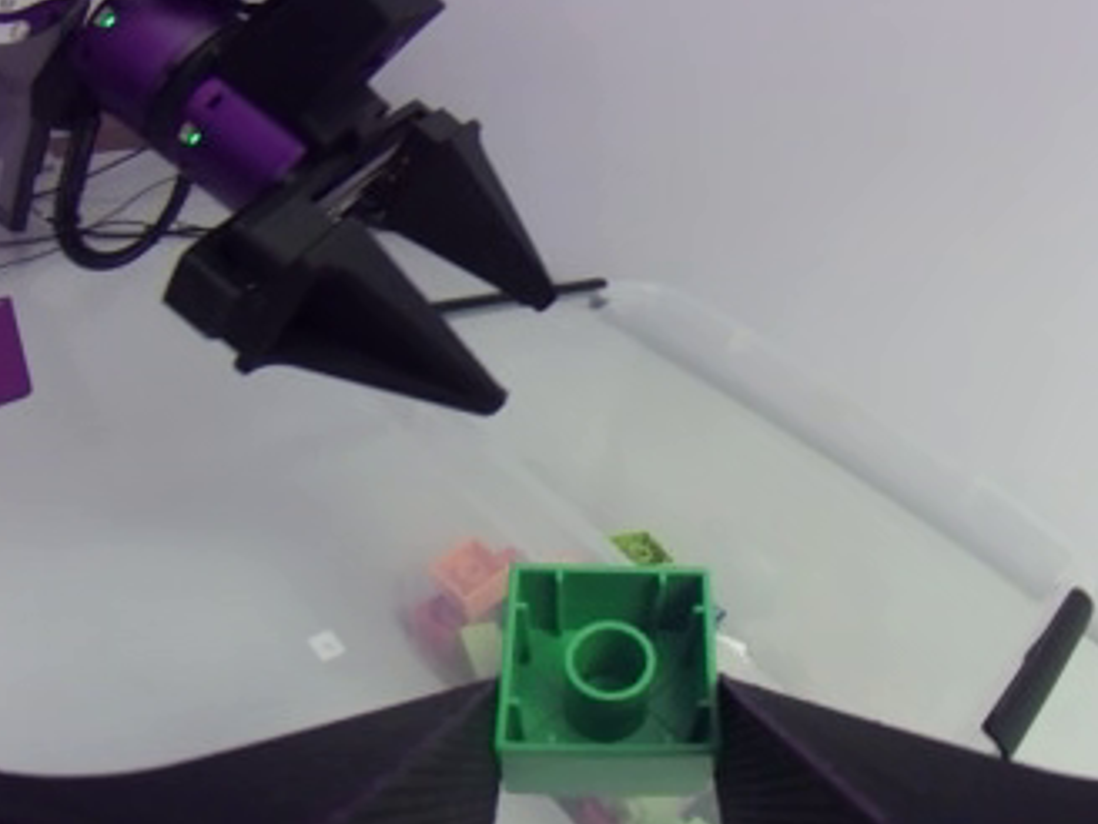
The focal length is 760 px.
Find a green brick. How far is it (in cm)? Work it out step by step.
Location: (607, 648)
Endpoints: (607, 567), (607, 795)
Size in the image = 795 - 567 = 228 px
Physical size ≈ 3.5 cm
Distance = focal length · physical size / size in the image = 760 · 3.5 / 228 = 11.7 cm
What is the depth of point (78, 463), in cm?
44.5
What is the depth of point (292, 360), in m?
0.212
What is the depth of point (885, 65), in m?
0.518
